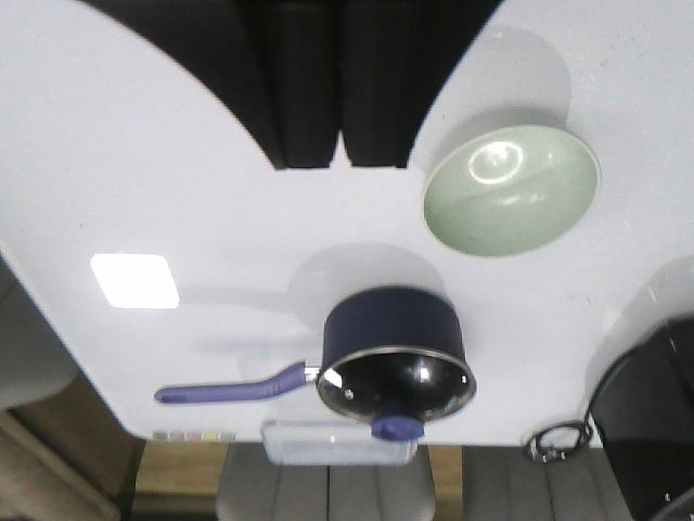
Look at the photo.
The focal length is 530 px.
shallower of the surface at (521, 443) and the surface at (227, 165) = the surface at (227, 165)
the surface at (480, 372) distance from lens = 72.5 centimeters
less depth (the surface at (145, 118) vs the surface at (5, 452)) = the surface at (145, 118)
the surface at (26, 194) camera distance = 50.5 centimeters
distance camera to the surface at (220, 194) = 49.9 centimeters
